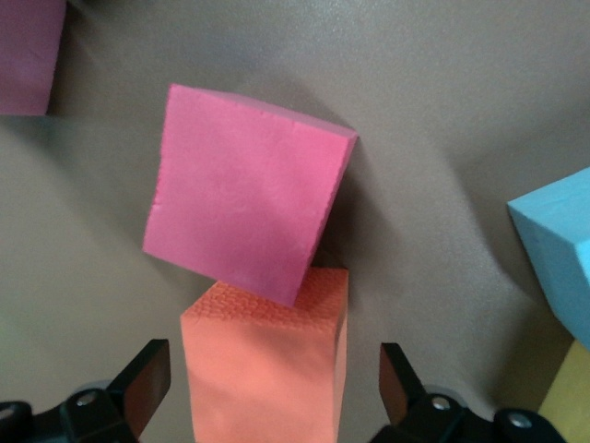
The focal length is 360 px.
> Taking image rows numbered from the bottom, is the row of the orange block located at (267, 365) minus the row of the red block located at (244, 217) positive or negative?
negative
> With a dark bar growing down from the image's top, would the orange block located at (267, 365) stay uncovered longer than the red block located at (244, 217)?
yes
